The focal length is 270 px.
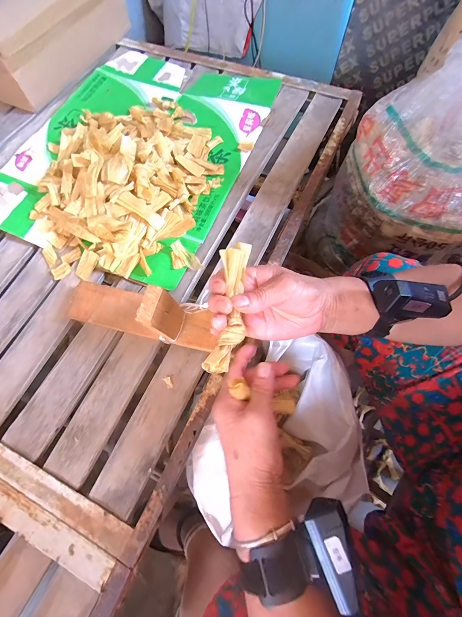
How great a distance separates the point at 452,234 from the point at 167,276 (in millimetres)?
434

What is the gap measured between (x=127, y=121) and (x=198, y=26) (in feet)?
2.304

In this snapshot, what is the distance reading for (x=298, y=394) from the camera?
1.754 feet

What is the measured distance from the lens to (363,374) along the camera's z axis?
17.57 inches

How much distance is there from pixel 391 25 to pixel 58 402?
1.323m

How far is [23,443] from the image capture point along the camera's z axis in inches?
14.27

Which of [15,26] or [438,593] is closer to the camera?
[438,593]

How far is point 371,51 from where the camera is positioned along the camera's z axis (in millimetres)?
883

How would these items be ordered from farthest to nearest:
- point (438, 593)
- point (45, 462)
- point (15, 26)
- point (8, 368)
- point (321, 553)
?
point (15, 26)
point (8, 368)
point (45, 462)
point (438, 593)
point (321, 553)

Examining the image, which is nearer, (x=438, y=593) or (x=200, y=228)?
(x=438, y=593)

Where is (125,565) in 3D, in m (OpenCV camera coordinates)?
(-0.122, 0.297, 0.315)

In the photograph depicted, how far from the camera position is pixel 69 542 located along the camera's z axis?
0.324m

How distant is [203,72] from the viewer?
622 mm

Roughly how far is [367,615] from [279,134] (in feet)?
2.273

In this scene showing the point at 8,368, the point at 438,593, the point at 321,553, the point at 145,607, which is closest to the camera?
the point at 321,553

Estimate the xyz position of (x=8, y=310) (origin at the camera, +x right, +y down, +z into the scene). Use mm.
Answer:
(-353, 3, 432)

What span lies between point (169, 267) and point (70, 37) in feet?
1.971

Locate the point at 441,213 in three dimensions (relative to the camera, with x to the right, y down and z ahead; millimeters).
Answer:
(307, -139, 397)

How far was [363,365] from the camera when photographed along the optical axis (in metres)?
0.430

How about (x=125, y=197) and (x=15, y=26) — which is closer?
(x=125, y=197)

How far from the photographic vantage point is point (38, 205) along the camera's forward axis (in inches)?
18.57

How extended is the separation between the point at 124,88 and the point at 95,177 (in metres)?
0.320

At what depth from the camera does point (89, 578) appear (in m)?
0.310
